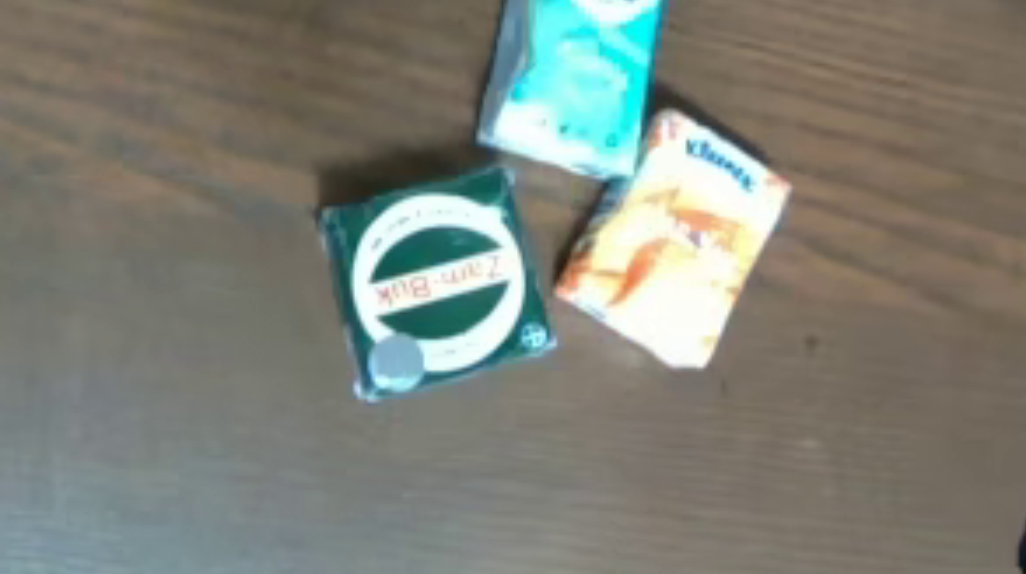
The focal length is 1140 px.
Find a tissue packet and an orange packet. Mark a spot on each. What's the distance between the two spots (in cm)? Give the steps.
Tissue packet: pixel (572, 68), depth ≈ 37.6 cm
Orange packet: pixel (663, 257), depth ≈ 37.4 cm
Offset in the image plane ≈ 6.9 cm
Depth offset = 37.6 - 37.4 = 0.2 cm
Total distance = √(offset in the image plane² + depth offset²) = √(6.9² + 0.2²) = 6.9 cm
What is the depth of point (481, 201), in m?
0.370
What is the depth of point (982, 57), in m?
0.452
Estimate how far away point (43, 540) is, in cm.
34.5
